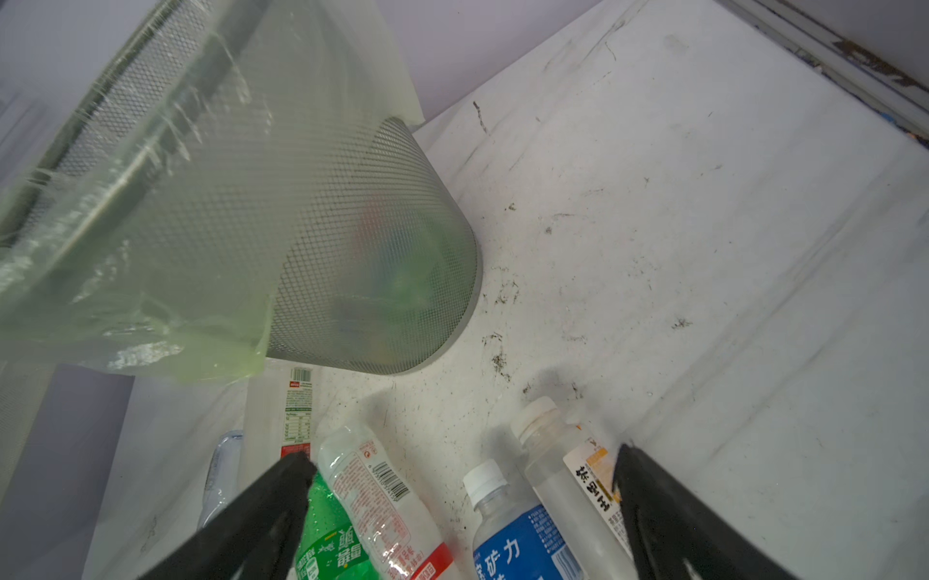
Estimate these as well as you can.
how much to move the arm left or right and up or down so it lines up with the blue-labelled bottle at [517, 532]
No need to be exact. right by 4 centimetres / down by 14 centimetres
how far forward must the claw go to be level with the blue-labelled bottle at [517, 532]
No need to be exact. approximately 6 centimetres
